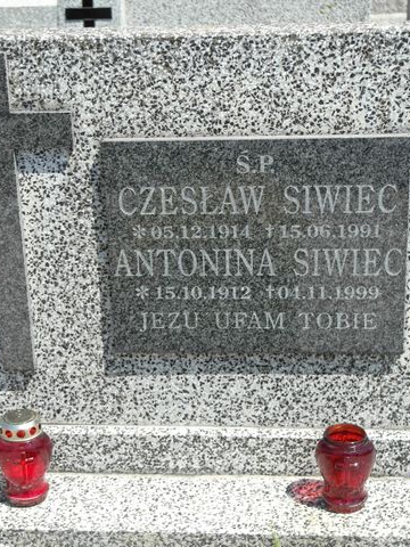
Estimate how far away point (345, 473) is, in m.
1.345
